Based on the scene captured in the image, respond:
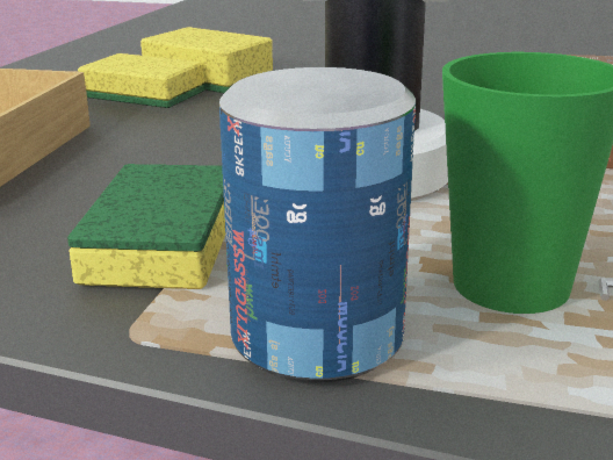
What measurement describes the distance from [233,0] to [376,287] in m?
0.93

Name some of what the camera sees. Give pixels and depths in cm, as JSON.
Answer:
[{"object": "sponge", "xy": [214, 54], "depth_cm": 70.9}, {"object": "cup", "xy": [526, 171], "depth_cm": 33.8}]

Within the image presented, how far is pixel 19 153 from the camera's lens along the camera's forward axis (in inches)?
21.31

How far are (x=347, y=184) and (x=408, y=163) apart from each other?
3.1 centimetres

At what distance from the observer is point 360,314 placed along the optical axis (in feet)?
1.03

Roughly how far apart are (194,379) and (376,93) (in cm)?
13.4

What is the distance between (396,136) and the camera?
293mm

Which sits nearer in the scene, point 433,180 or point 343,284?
point 343,284

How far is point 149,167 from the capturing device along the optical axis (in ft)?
1.55

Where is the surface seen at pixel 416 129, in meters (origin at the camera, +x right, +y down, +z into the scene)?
(0.067, -0.061, 0.503)

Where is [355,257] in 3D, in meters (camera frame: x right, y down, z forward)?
(0.018, 0.010, 0.302)

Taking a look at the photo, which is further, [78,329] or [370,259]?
[78,329]

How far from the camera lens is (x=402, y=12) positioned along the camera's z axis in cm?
46.1

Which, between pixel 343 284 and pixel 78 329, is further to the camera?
pixel 78 329

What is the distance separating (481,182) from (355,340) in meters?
0.09

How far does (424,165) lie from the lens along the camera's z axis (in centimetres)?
48.2

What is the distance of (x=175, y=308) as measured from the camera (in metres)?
0.38

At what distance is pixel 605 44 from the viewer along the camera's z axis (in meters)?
0.88
